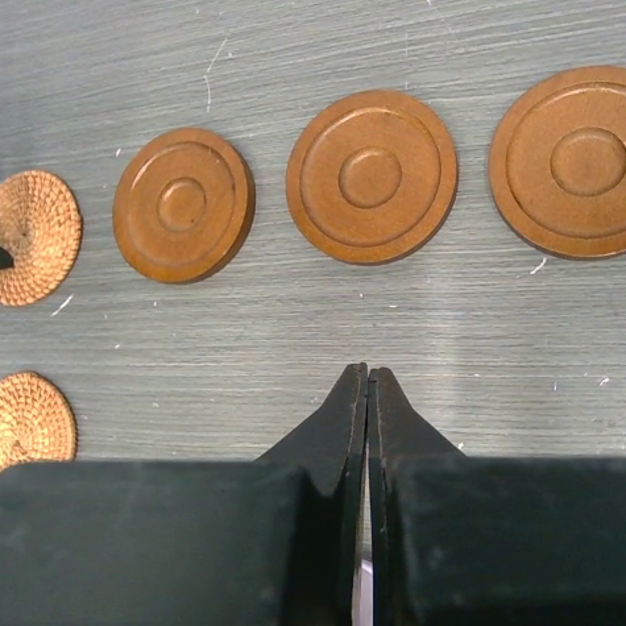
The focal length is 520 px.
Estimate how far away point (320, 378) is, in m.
0.324
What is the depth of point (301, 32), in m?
0.356
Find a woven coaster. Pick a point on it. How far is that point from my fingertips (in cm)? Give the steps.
Where the fingertips would meet: pixel (367, 377), depth ≈ 14.9 cm
Woven coaster: pixel (29, 216), depth ≈ 39.9 cm
Ahead = object depth − fingertip depth = 39.9 − 14.9 = 25.0 cm
Right of the fingertips ≈ -26.7 cm
Down from the fingertips ≈ -9.5 cm
Total distance = √(ahead² + right² + down²) = √(25.0² + (-26.7)² + (-9.5)²) = 37.8 cm
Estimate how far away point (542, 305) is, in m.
0.293
